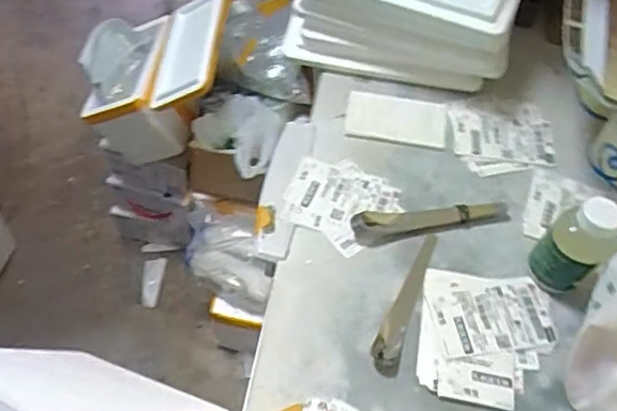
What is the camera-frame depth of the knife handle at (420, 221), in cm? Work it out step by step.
Opposite edges: (352, 230), (510, 218)
True span across the line of sight ≈ 19.1 cm
Apparent span = √((510 − 352)² + (230 − 218)²) = 158 px
Focal length ≈ 640 px
Distance from the camera = focal length × true span / apparent span = 640 × 19.1 / 158 = 77.4 cm
